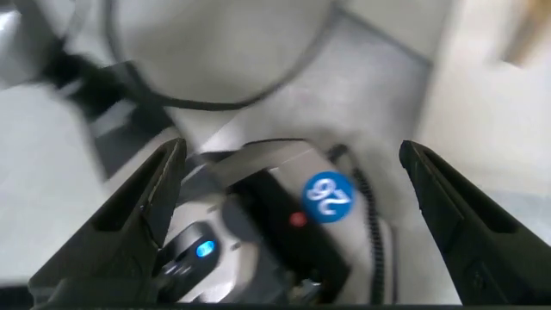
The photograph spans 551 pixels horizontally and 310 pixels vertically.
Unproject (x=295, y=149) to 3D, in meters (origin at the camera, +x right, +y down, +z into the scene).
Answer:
(0.047, -0.011, 0.609)

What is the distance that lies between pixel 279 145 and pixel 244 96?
0.316 m

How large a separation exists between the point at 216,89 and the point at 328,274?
1.855 feet

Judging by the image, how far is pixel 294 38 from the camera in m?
0.794

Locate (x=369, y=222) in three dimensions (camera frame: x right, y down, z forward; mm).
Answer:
(192, 137, 557)

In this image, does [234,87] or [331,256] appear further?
[234,87]

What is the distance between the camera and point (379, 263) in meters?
0.549

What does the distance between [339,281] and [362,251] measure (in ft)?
0.250

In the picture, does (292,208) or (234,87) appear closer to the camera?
(292,208)

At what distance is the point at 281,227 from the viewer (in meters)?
0.542

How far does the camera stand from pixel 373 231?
55.5cm

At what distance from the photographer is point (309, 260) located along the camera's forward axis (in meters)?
0.519

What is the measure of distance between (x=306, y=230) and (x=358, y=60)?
0.403 meters

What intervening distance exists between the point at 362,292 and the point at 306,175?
0.823 ft

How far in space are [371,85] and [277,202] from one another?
1.195ft

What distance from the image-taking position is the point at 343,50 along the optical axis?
26.03 inches

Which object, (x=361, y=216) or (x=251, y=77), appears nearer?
(x=361, y=216)

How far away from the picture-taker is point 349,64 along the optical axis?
2.235 ft

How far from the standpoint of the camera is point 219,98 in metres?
0.831

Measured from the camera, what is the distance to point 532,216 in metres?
0.489

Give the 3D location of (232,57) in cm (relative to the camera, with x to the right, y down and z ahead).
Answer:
(-11.4, -26.3, 75.0)
